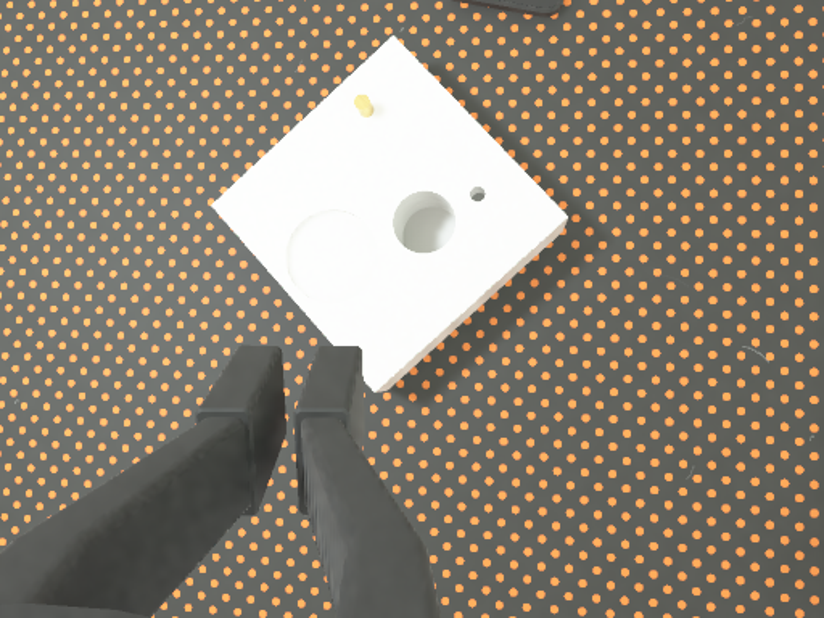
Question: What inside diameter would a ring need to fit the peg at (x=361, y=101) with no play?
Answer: 0.008 m

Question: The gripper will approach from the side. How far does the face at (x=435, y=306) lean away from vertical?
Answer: 90°

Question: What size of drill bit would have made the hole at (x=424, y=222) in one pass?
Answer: 0.032 m

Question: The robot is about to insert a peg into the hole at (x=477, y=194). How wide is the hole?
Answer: 0.008 m

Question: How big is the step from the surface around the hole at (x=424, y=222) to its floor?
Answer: 0.039 m

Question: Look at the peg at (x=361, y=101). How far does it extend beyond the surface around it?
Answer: 0.012 m

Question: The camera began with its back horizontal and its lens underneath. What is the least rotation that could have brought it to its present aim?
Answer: 8°

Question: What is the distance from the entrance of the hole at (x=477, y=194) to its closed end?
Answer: 0.015 m

